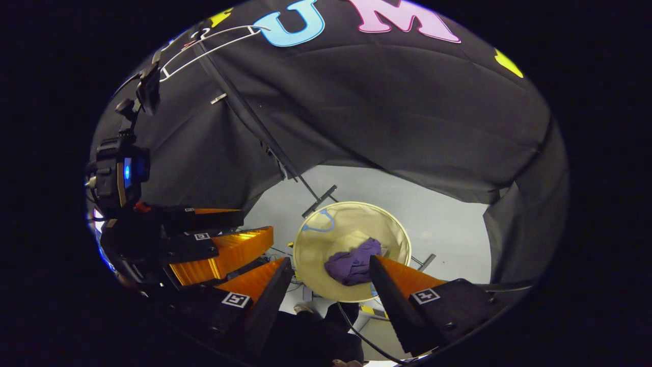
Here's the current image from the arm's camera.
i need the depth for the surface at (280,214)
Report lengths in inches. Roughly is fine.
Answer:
45
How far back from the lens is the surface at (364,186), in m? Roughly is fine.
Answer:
1.12
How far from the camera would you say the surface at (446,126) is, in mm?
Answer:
512
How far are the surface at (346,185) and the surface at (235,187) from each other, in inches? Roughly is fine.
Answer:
36
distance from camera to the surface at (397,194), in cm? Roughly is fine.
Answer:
100
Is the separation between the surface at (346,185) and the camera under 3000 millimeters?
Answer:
Yes
